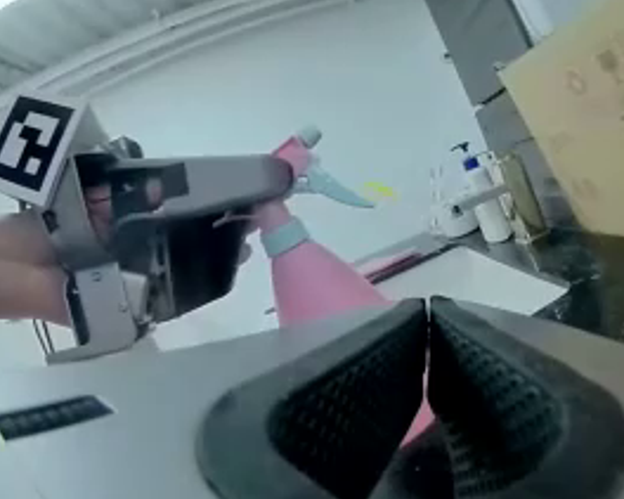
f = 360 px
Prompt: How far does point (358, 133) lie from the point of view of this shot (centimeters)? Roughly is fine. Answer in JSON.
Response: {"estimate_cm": 268}

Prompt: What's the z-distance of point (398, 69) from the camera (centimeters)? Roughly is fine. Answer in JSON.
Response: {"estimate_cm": 257}

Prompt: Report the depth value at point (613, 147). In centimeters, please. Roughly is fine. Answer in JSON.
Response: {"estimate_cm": 29}

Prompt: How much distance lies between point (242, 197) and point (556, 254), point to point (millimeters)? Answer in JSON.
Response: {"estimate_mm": 445}

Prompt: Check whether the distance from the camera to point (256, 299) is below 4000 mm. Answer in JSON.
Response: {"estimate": true}

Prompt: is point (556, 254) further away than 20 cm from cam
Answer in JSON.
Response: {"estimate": true}

